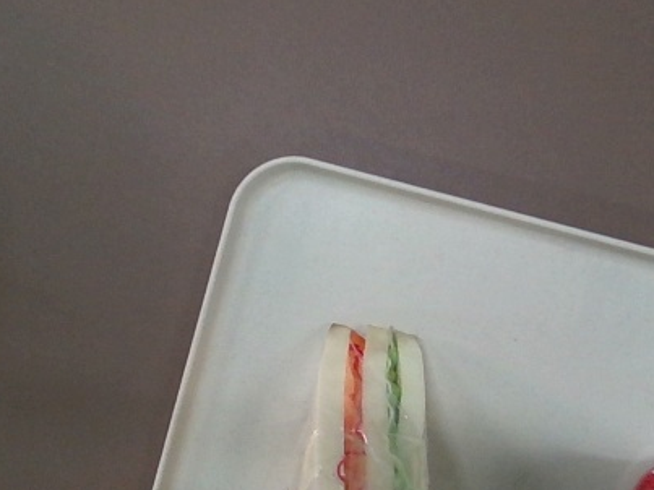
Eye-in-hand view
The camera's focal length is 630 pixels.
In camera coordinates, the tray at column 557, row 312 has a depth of 302 mm.
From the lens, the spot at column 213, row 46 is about 344 mm away.
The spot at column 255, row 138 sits 336 mm from the camera.
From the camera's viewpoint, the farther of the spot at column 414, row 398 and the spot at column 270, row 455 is the spot at column 270, row 455.
